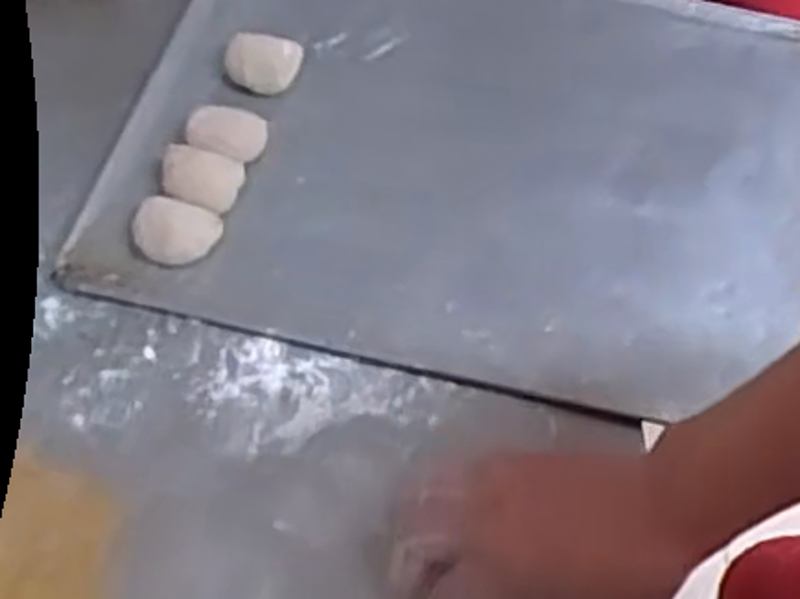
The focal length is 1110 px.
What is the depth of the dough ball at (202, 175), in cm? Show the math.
Edges: (161, 163), (239, 191)
Actual size ≈ 5.1 cm
Apparent size = sqrt((239 - 161)^2 + (191 - 163)^2) = 83 px
Distance = focal length * actual size / apparent size = 1110 * 5.1 / 83 = 68.2 cm
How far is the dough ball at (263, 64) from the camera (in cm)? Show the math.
Edges: (223, 63), (303, 63)
Actual size ≈ 5.2 cm
Apparent size = 303 - 223 = 80 px
Distance = focal length * actual size / apparent size = 1110 * 5.2 / 80 = 72.2 cm
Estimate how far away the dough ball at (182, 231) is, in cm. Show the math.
Edges: (130, 231), (223, 231)
Actual size ≈ 5.6 cm
Apparent size = 223 - 130 = 93 px
Distance = focal length * actual size / apparent size = 1110 * 5.6 / 93 = 66.8 cm
